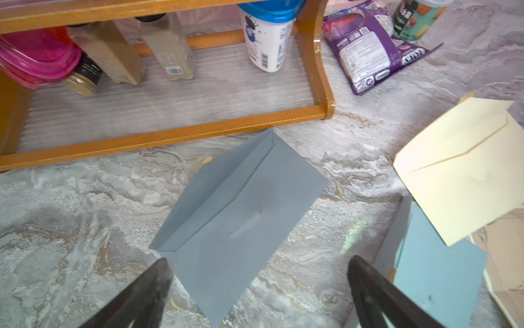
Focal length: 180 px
1. Splitting the photo down the middle, which half would be wrong to throw away if the cream envelope at <459, 166> is needed, right or left?
right
2. Facing the camera, which way do I nudge the cream envelope at <459, 166> so it gets nearer the grey envelope at <250, 194>, my right or left?
right
3. If this photo were mirrored horizontally, which would appear on the right, the grey envelope at <250, 194> or the purple packet at <372, 55>?
the grey envelope
